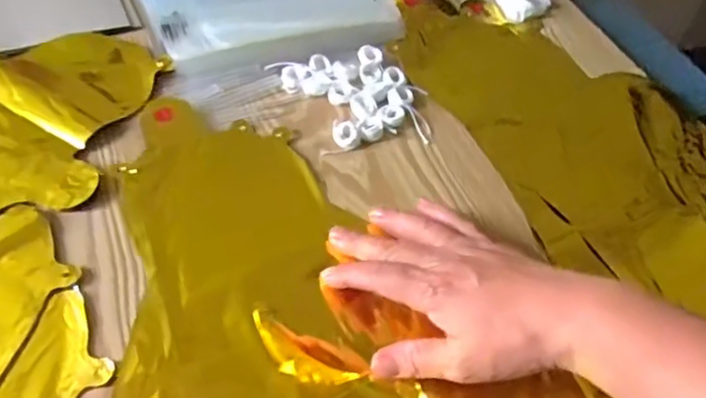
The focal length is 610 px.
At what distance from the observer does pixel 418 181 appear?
0.464 m

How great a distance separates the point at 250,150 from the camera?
465 millimetres

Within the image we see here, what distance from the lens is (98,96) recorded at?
47.7cm

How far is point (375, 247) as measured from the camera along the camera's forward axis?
1.307 ft

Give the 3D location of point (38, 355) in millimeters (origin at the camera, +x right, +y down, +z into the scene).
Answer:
(-181, 90, 355)

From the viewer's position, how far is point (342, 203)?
44.3 cm

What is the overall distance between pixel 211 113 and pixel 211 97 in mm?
20

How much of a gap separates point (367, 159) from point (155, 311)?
0.627 feet

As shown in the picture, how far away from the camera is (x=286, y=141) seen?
1.557 feet

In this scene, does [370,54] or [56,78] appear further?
[370,54]

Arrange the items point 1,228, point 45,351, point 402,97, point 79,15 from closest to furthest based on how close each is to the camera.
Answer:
point 45,351, point 1,228, point 402,97, point 79,15

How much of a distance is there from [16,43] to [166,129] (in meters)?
0.187

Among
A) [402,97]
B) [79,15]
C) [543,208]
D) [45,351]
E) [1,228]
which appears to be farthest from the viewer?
[79,15]

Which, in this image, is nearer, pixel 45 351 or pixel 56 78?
pixel 45 351

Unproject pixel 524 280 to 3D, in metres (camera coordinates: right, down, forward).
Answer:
(0.092, 0.044, 0.331)

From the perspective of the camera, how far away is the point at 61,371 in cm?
35.0

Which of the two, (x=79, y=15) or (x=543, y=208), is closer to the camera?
(x=543, y=208)

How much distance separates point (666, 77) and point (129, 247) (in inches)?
21.16

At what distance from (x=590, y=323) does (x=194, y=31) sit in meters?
0.392

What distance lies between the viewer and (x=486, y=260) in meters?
0.344

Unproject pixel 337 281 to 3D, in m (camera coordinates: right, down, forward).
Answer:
(-0.010, 0.052, 0.391)

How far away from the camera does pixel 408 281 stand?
0.359 metres

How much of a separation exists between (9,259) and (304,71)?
263mm
